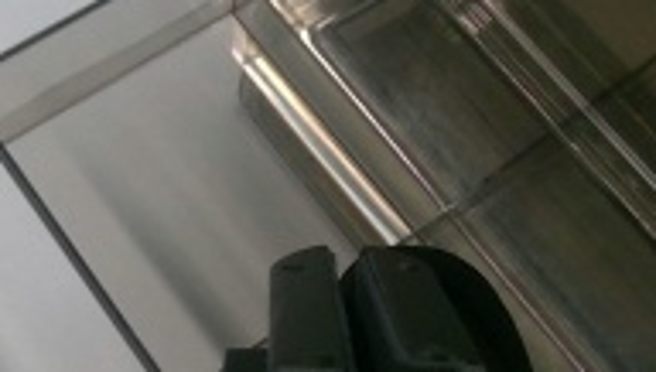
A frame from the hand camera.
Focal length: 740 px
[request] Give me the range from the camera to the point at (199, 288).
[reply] 22.3 centimetres
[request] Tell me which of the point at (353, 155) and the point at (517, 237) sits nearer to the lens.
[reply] the point at (517, 237)
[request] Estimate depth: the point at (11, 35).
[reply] 24.8 centimetres
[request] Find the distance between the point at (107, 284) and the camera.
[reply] 21.7 centimetres
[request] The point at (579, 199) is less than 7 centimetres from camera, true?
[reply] no
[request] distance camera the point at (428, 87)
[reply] 17.2 centimetres
